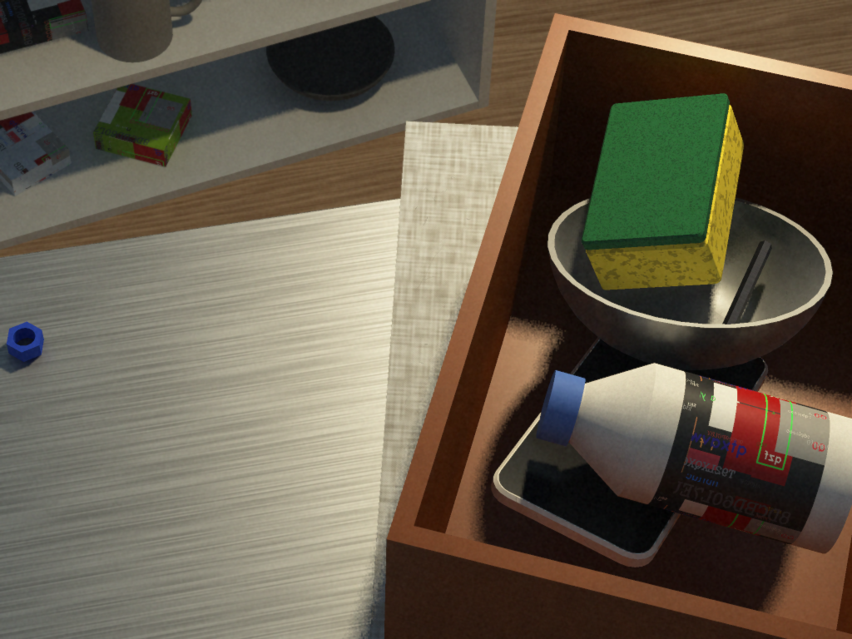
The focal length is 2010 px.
Q1. What's the camera depth reading for the bottle at 710,451 in m? Answer in JSON.
A1. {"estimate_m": 0.824}

Q2. Camera-to-nut at 22,334 range in m? Answer in JSON.
A2. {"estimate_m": 0.989}

Q3. How far away from the viewer does point 475,111 sit in m? Answer in JSON.
A3. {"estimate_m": 2.261}

Q4. Is point 549,510 nearer than 0.59 meters to the camera or not? Answer in JSON.
A4. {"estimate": false}

Q5. How far are the sponge at 664,193 and the bottle at 710,451 from each other in m? Answer in JSON.
A5. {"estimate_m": 0.141}

